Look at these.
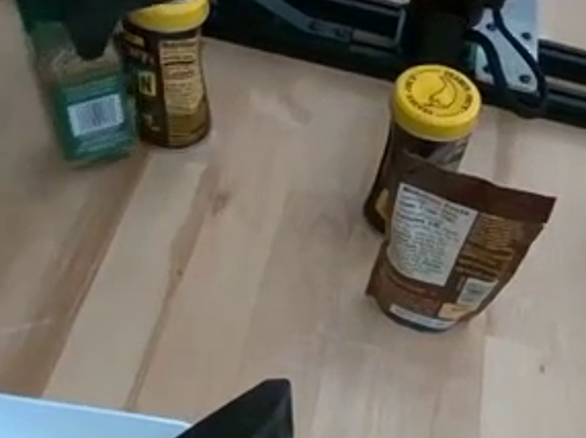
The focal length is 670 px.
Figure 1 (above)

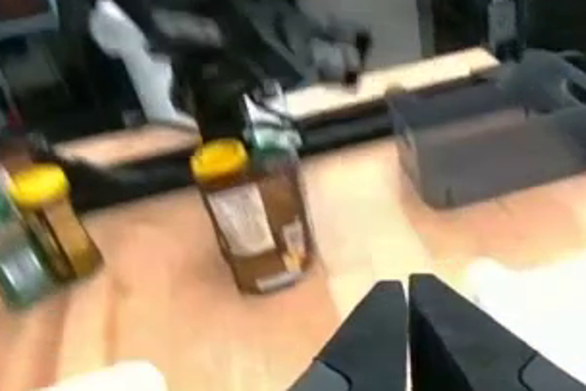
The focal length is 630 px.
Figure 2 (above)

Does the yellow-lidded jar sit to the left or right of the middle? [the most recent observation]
left
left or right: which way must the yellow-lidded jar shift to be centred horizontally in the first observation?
left
